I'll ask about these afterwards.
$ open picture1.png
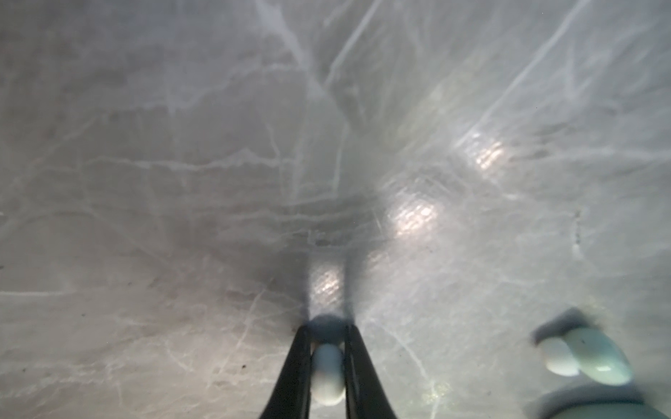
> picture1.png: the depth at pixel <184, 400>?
Pixel <184, 400> sits about 11.4 cm away.
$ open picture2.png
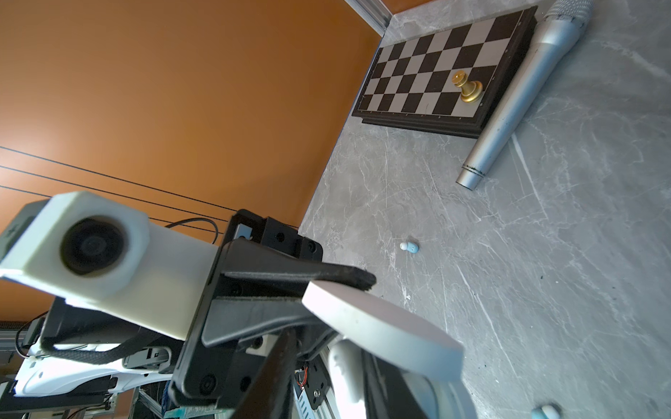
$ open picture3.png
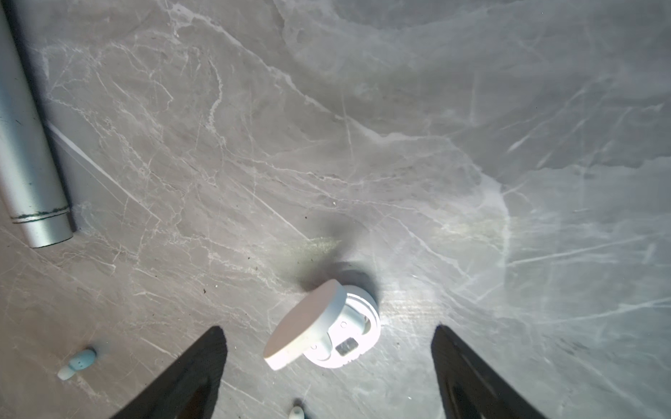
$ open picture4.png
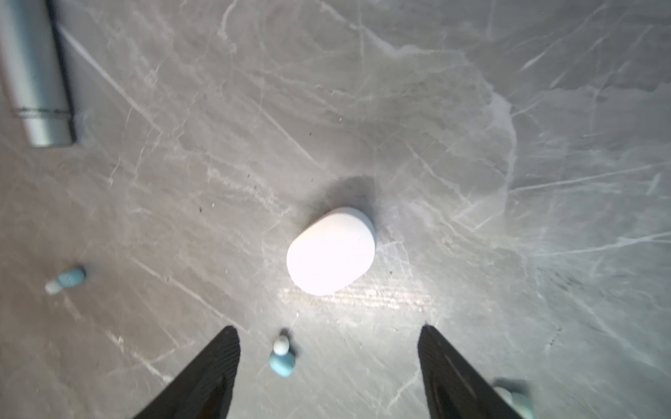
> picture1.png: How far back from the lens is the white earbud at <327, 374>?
The depth is 9.2 cm.
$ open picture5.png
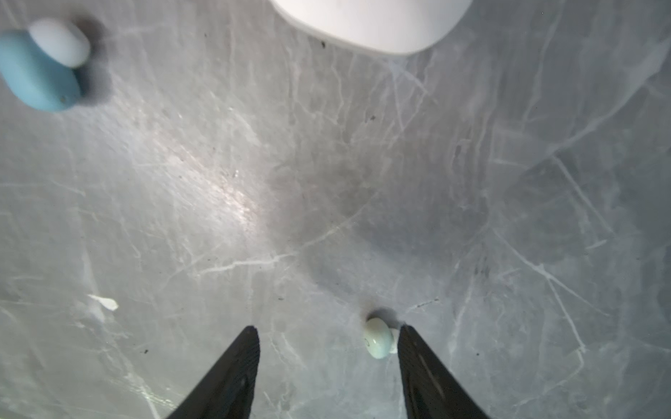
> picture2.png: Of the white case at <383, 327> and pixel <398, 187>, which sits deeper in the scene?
The farther one is pixel <398, 187>.
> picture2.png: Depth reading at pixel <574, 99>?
It's 28.8 cm away.
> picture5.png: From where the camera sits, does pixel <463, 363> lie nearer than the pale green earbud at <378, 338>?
nope
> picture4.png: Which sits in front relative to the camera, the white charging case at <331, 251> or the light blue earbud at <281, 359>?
That would be the white charging case.
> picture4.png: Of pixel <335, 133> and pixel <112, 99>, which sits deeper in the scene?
It's pixel <112, 99>.
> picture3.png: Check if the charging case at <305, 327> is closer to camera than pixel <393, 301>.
yep
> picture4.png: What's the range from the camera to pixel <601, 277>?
It's 14.4 cm away.
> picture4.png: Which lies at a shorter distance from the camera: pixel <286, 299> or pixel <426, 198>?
pixel <426, 198>
